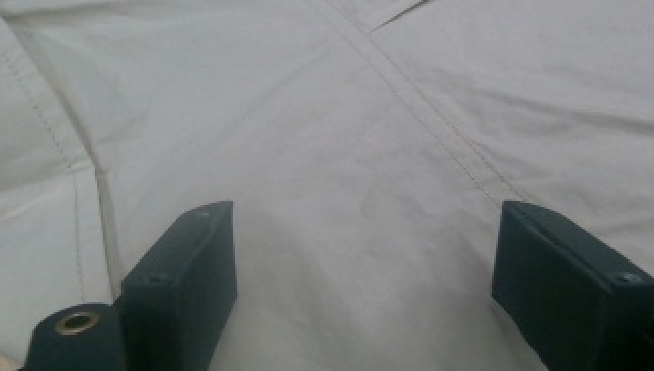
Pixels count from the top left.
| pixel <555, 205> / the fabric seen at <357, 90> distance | 7.0 cm |
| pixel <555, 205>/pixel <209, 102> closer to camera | pixel <555, 205> |
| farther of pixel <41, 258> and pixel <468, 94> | pixel <468, 94> |
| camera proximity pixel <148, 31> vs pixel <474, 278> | pixel <474, 278> |
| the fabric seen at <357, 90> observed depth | 14.8 cm |
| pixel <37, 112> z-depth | 13.0 cm |
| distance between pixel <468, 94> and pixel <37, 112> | 13.3 cm |
